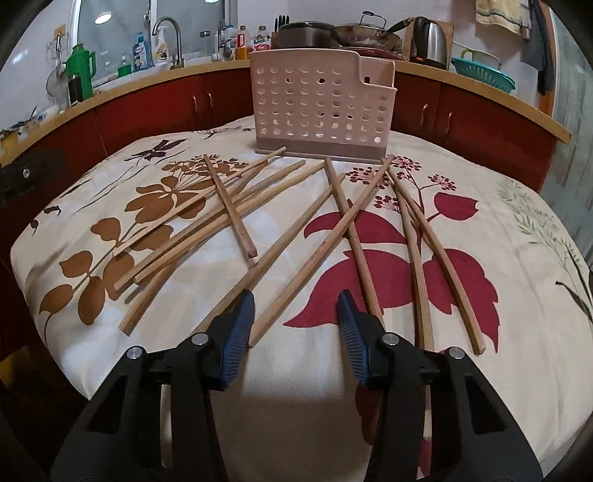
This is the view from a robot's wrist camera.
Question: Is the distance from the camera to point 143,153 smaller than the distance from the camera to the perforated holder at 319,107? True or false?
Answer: False.

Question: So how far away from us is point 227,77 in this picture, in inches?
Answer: 27.9 inches.

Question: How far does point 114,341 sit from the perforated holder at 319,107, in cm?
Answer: 30.2 centimetres.

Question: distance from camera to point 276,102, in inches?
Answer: 9.9 inches.

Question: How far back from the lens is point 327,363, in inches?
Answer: 4.0 inches.

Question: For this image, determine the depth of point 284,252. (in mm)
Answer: 158 millimetres.

